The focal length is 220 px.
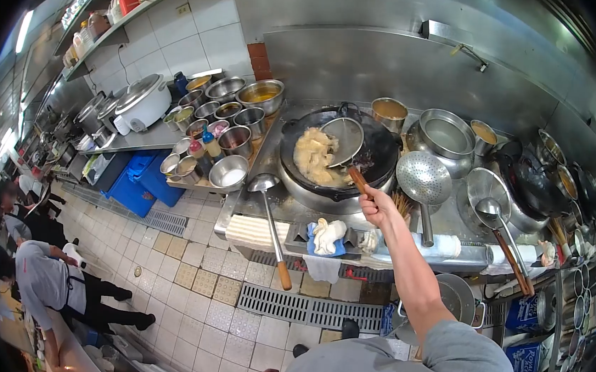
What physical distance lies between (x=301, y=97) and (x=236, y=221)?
944 mm

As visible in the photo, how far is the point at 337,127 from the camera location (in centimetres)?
89.5

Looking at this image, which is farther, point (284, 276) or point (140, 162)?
point (140, 162)

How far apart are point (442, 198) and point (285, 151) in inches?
26.26

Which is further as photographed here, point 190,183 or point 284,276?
point 190,183

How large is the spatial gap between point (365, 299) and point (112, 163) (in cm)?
240.7

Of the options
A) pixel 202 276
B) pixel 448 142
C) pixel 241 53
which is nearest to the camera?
pixel 448 142

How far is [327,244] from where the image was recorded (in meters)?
0.630

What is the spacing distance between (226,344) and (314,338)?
60.4 centimetres

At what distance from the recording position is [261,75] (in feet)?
4.295

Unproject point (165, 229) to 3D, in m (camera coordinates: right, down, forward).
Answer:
(-1.308, 0.410, 1.819)

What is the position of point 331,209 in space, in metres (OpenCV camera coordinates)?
(0.132, 0.093, 0.855)

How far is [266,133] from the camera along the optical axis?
1098 mm

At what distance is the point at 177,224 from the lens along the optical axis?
1814 mm

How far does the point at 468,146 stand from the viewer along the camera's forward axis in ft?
2.695

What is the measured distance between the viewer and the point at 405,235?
434 mm

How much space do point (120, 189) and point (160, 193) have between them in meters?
0.877

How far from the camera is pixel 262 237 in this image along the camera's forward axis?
0.728 m

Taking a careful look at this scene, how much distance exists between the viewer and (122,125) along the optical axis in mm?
1285

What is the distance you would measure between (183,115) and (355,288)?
60.71 inches

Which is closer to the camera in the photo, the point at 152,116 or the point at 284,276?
the point at 284,276

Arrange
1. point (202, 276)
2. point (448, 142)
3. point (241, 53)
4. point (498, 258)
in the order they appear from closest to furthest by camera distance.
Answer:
point (498, 258) → point (448, 142) → point (241, 53) → point (202, 276)

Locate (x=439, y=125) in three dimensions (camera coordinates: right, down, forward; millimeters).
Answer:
(702, -311, 887)
